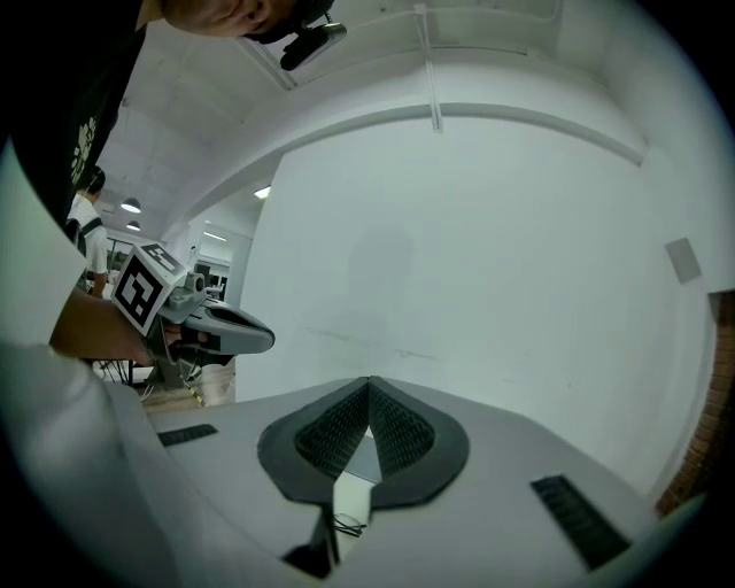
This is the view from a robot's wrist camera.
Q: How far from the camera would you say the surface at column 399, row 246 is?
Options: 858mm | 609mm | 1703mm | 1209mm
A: 609mm
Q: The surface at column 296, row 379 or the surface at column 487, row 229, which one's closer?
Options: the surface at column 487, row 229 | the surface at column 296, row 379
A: the surface at column 487, row 229
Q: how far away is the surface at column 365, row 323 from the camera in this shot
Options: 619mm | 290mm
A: 619mm
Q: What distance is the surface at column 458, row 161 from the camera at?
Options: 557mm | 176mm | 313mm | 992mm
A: 557mm
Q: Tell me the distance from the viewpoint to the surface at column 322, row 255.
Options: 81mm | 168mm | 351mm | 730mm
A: 730mm
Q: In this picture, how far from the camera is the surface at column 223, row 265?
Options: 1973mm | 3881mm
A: 3881mm
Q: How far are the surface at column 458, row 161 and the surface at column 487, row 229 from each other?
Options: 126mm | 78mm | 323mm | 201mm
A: 323mm
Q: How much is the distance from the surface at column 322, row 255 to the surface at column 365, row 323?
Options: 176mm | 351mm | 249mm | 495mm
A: 351mm
